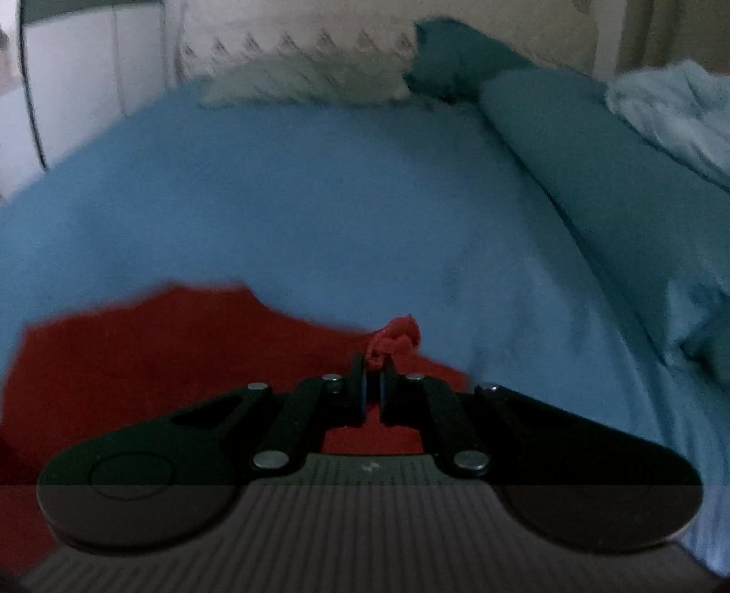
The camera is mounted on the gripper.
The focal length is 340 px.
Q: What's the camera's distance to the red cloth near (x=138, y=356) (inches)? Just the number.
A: 9.2
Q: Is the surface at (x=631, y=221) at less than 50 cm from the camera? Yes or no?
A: yes
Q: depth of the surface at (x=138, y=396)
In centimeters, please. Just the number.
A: 20.7
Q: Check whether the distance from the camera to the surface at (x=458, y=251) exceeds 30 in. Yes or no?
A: no
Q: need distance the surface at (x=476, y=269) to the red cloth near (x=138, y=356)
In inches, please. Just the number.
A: 13.7
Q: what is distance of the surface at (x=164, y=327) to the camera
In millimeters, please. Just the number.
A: 261
